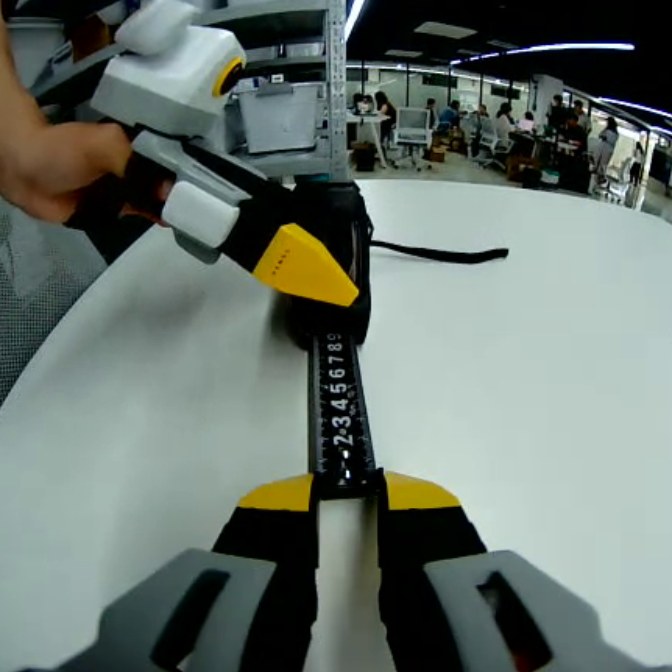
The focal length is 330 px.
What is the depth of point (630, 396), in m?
0.146
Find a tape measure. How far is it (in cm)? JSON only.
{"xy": [343, 468], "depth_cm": 11.6}
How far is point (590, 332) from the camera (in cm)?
19.8
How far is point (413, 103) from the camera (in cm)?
501.5
